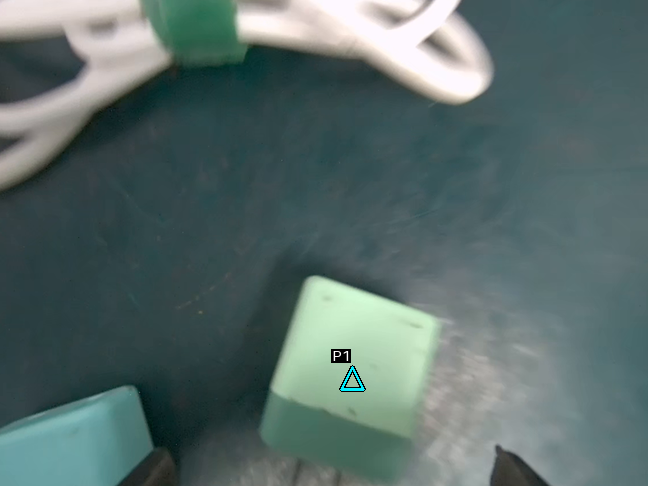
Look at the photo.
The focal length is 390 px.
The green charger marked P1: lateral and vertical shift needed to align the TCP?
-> 0.6 cm to the right / 1.7 cm up.
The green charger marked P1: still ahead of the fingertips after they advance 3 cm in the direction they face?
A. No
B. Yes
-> A. No
